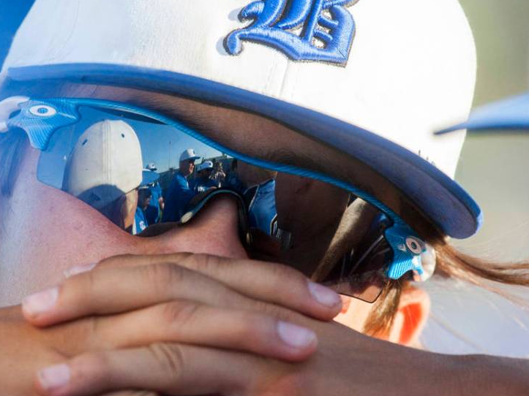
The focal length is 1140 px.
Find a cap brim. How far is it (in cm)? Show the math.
Pixel: (297, 117)
Edge pixels: (8, 70), (480, 212)
Size in the image = √((480 − 8)² + (212 − 70)²) = 493 px
True size ≈ 15.0 cm
Depth = focal length × true size ÷ size in the image = 1140 × 15.0 ÷ 493 = 34.7 cm
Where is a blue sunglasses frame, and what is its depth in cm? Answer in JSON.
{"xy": [95, 111], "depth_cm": 32.9}
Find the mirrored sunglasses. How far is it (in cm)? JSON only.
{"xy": [194, 180], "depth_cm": 32.7}
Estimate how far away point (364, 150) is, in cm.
34.8
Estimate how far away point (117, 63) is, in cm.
34.3
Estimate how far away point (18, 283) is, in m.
0.351
